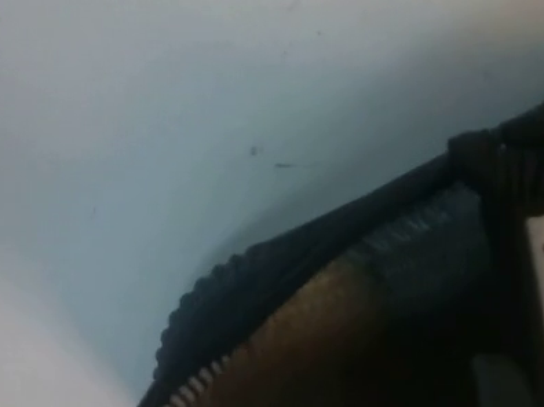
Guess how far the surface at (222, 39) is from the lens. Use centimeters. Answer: 29.3 cm
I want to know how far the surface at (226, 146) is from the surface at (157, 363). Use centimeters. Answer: 7.8 cm
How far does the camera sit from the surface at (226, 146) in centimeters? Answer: 28.8 cm
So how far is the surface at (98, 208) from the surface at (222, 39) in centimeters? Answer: 7.3 cm
